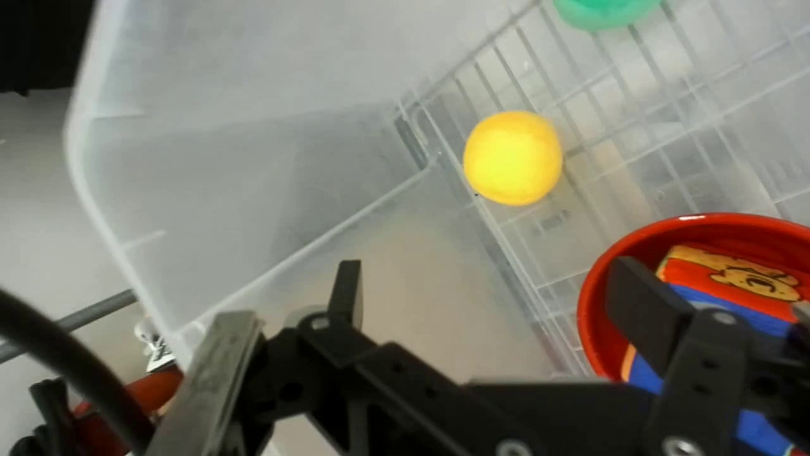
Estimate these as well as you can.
1. Suppose a robot drags the red bowl located at 772,239 a little to the left. Relative to the image, is that toward the centre or away from the centre?
toward the centre
2. If the camera pans steadily, which direction, right or left, keeps the red bowl located at 772,239 in view the longest?
right
